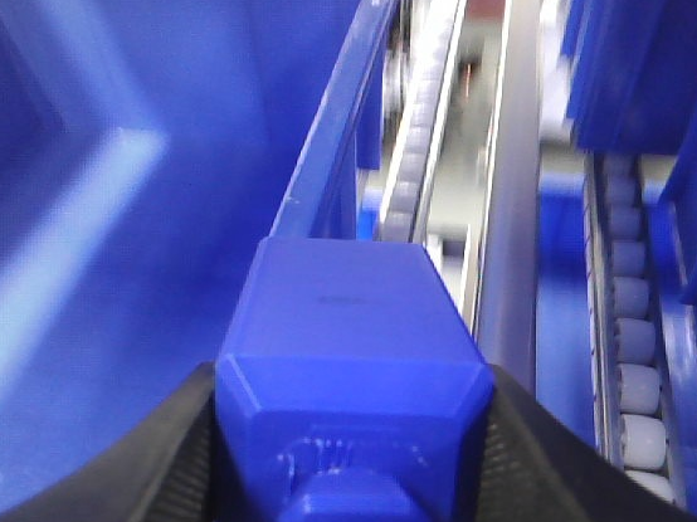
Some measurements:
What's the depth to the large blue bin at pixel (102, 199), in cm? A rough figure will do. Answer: 53 cm
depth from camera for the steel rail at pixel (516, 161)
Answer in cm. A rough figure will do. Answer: 51 cm
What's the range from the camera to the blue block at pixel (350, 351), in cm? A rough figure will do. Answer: 9 cm
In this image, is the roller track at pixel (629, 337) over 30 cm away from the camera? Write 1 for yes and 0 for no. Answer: 1
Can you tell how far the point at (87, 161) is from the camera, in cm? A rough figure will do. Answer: 56 cm
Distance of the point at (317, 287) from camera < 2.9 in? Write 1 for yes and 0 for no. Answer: 0
